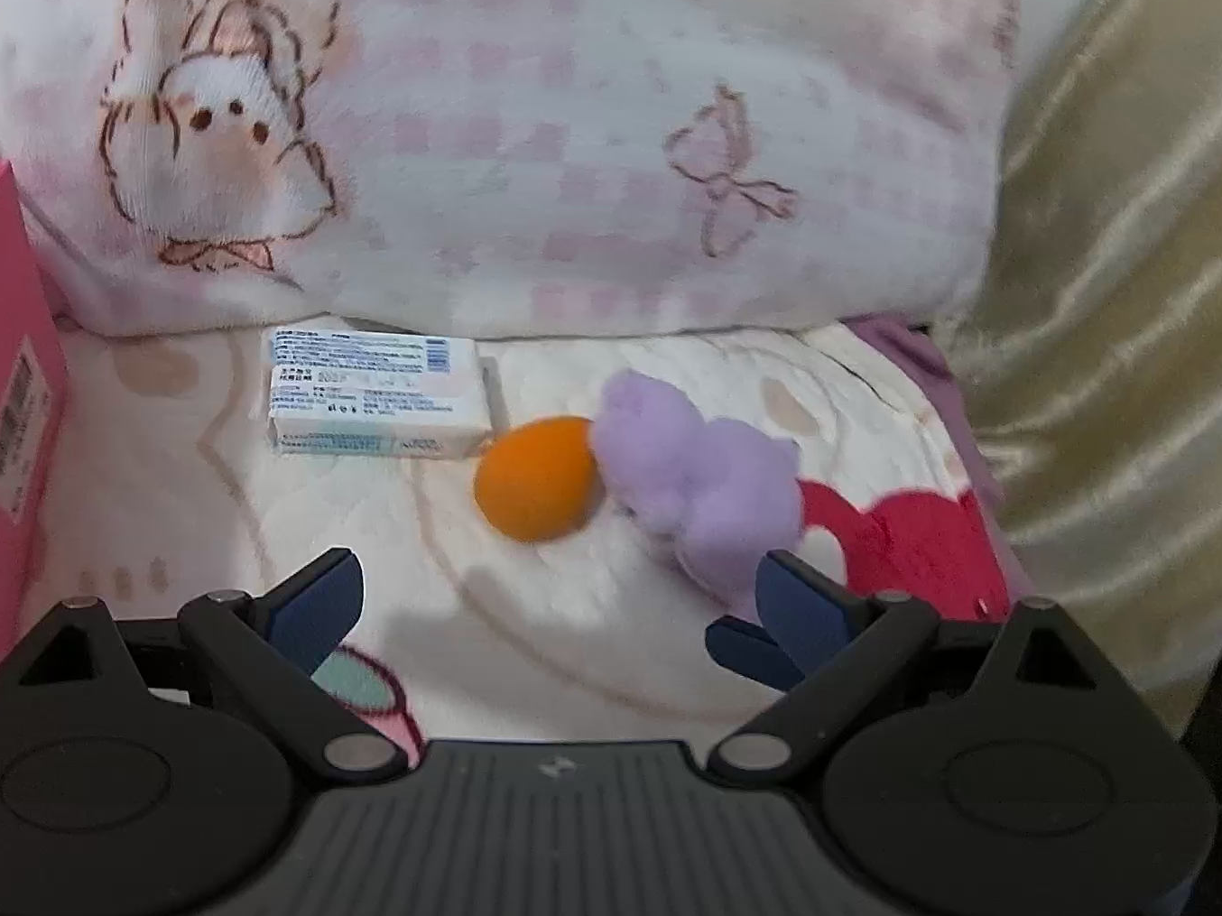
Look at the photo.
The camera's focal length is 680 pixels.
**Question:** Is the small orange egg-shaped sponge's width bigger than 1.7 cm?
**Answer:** Yes

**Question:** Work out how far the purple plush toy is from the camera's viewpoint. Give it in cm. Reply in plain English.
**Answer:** In camera coordinates, the purple plush toy has a depth of 24.4 cm.

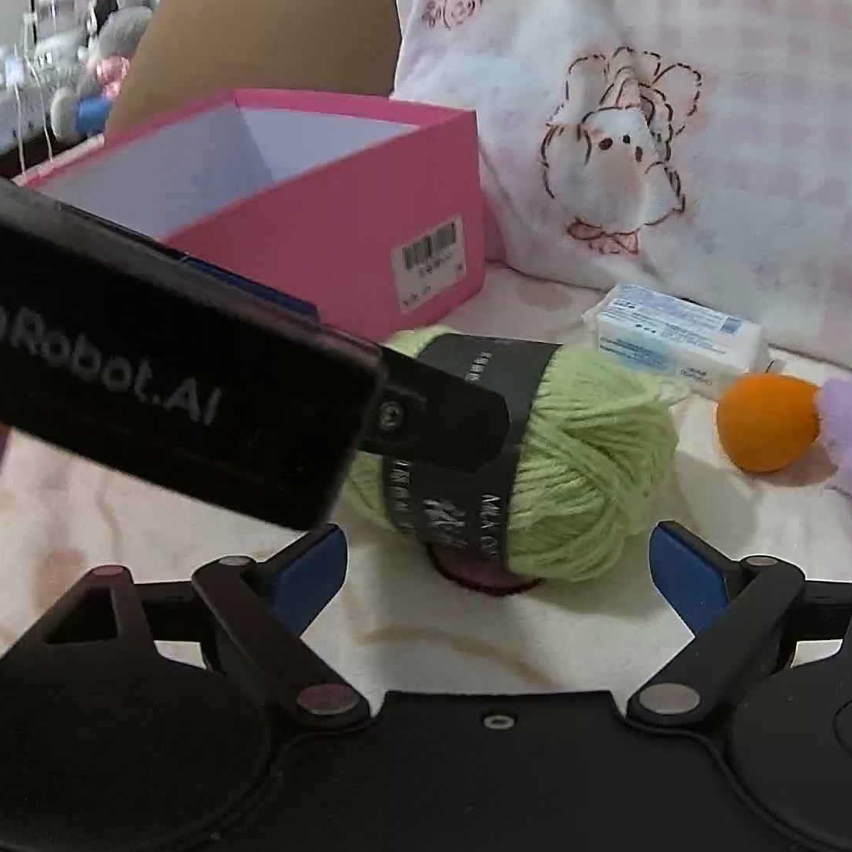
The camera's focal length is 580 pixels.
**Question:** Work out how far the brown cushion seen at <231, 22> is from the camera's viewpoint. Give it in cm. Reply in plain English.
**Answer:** In camera coordinates, the brown cushion seen at <231, 22> has a depth of 50.9 cm.

